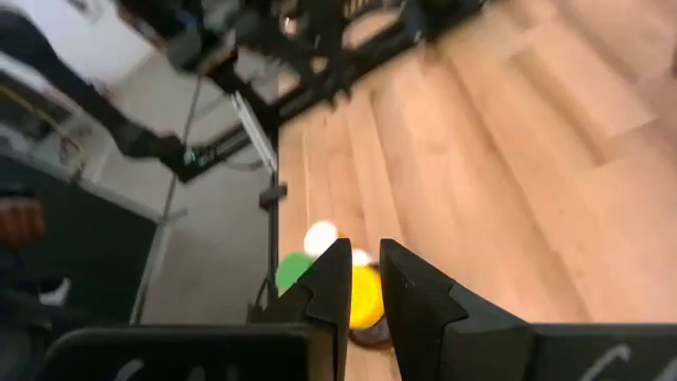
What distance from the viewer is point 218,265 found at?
1.875 metres

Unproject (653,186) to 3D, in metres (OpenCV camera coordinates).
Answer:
(0.277, -0.005, 0.295)

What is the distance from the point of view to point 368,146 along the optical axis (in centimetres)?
51.4

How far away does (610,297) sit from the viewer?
0.903 ft

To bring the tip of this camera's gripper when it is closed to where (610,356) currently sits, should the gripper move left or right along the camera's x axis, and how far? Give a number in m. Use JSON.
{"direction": "right", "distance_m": 0.018}

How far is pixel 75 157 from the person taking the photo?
359.4cm

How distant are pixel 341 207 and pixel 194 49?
275 millimetres

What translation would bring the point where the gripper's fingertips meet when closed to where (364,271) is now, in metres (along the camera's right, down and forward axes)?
(0.011, 0.040, 0.147)

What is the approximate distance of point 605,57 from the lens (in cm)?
37.5

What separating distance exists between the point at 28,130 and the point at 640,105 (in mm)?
4631

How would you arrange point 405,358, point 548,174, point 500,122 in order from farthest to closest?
point 500,122
point 548,174
point 405,358

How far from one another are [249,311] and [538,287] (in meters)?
0.345

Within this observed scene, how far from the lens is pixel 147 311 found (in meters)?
2.024

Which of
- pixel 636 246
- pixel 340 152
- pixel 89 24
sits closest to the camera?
pixel 636 246

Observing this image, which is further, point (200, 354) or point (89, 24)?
point (89, 24)

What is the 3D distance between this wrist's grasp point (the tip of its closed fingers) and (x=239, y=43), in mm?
210

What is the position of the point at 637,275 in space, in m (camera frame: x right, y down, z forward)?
(0.243, 0.067, 0.273)

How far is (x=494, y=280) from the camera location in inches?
12.90

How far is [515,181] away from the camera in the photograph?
36.3 cm

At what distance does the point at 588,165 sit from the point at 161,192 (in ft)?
9.557

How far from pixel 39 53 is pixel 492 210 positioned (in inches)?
28.47

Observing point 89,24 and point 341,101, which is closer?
point 341,101

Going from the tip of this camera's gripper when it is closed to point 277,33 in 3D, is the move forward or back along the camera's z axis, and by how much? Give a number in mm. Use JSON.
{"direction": "forward", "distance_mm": 143}

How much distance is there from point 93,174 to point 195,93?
1.509 m

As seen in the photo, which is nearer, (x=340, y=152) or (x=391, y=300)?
(x=391, y=300)

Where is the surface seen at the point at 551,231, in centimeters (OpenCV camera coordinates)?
(20.5, 3.6, 32.2)

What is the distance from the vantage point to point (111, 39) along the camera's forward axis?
11.988 feet
